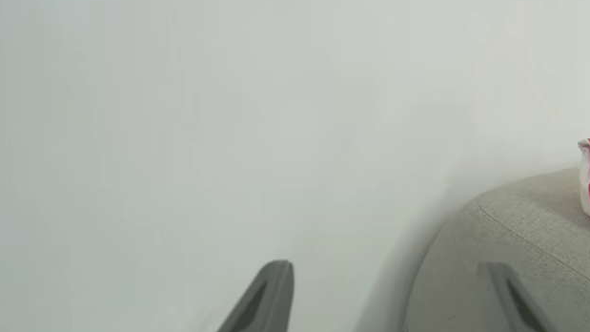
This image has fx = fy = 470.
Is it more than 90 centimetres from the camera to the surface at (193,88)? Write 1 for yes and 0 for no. 0
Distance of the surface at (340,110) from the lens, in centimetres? 45.6 centimetres
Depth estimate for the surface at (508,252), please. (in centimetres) 44.8 centimetres
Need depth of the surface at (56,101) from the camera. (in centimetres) 34.9 centimetres
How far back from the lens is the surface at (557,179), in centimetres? 53.3 centimetres
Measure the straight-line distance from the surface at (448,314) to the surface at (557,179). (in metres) 0.217 metres
